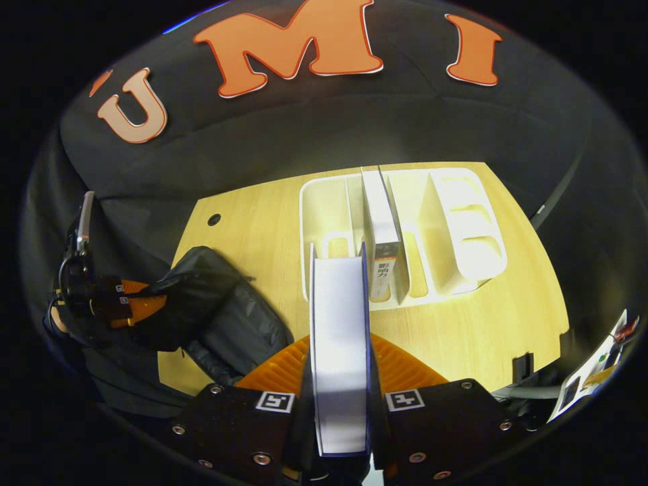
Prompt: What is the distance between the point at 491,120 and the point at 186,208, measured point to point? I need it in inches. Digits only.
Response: 44.9

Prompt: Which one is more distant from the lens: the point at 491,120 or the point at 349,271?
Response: point at 491,120

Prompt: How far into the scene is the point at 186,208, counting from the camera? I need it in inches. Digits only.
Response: 30.0

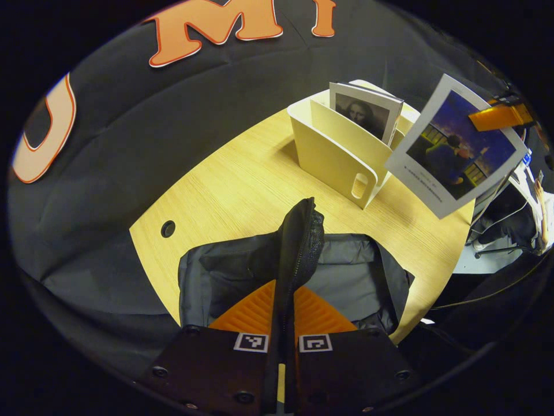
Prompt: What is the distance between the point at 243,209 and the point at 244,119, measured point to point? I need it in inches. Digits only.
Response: 14.0

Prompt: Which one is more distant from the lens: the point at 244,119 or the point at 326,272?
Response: point at 244,119

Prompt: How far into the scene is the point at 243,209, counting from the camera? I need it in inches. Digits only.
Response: 17.8

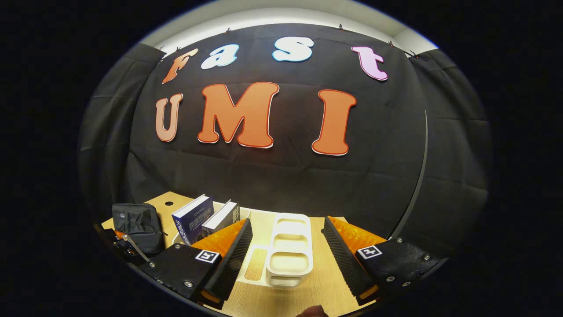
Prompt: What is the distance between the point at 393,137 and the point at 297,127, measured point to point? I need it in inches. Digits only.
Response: 19.2

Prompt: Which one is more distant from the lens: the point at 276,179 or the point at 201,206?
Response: point at 276,179

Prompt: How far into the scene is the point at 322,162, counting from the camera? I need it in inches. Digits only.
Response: 22.8

